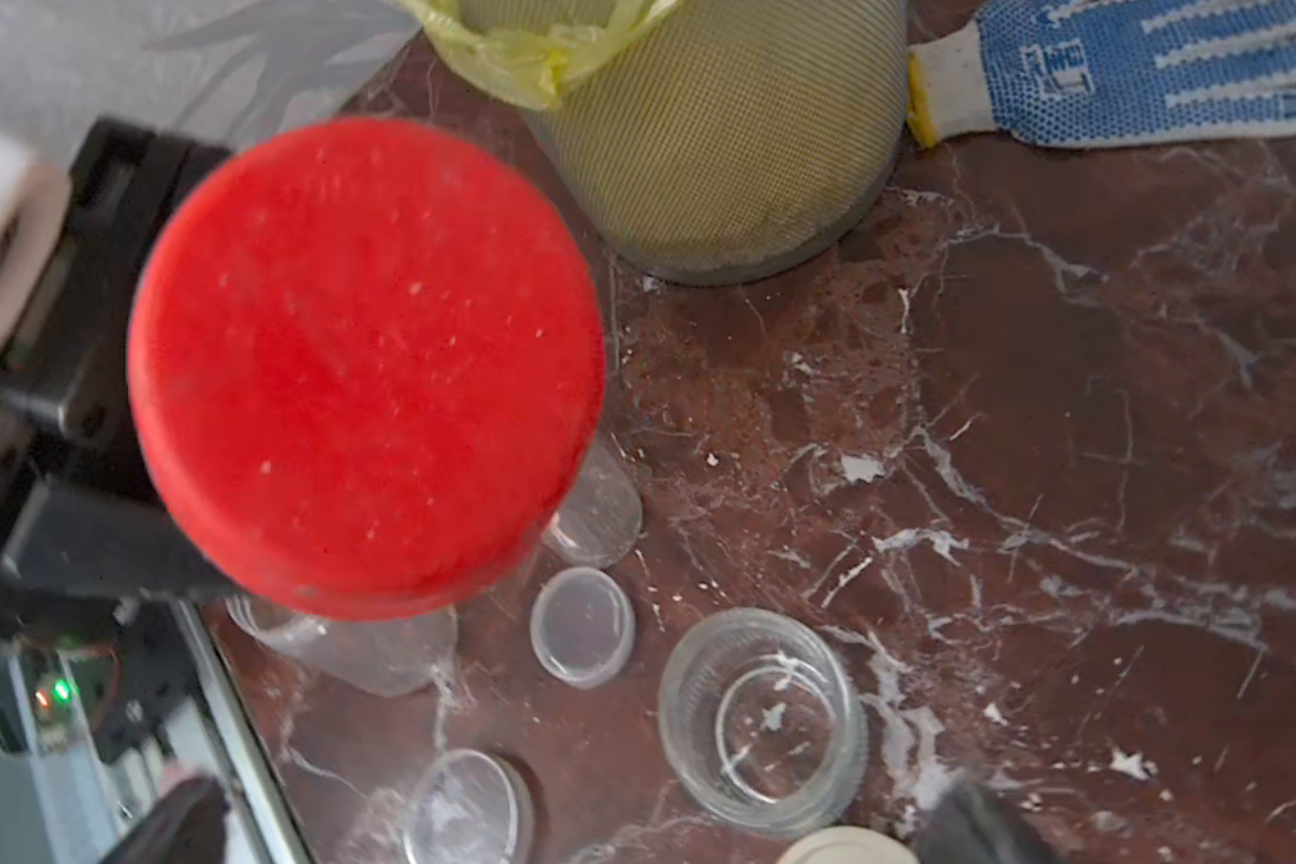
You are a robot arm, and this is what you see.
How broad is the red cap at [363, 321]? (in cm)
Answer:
About 6.1 cm, judging by the image.
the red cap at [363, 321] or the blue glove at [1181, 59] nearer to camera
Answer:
Closer: the red cap
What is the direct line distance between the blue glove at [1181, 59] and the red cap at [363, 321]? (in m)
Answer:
Best guess: 0.543 m.
